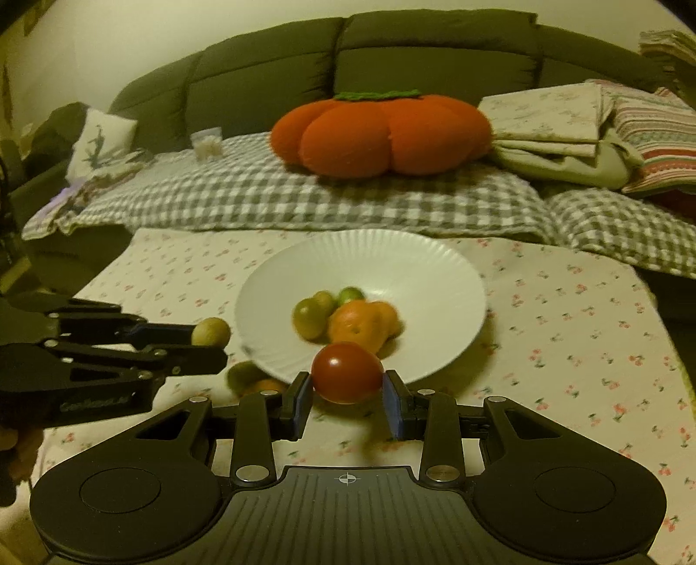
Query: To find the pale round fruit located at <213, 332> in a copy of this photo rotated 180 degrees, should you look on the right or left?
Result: right
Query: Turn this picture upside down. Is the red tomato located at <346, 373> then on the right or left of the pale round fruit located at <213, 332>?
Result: left
